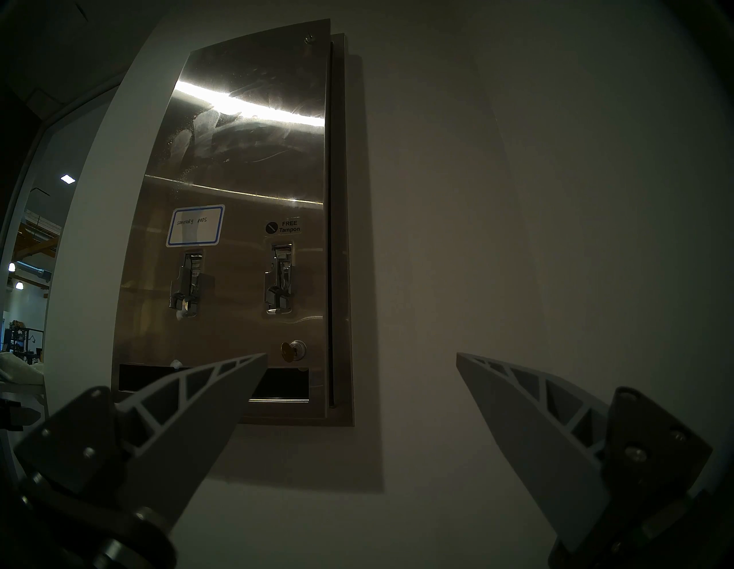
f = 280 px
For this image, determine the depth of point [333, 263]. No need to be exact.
roughly 37 centimetres

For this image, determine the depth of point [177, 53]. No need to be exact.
roughly 57 centimetres

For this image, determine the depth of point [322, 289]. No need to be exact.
roughly 32 centimetres

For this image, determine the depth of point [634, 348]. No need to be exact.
roughly 31 centimetres

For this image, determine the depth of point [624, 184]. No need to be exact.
roughly 37 centimetres

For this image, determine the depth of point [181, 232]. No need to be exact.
roughly 36 centimetres

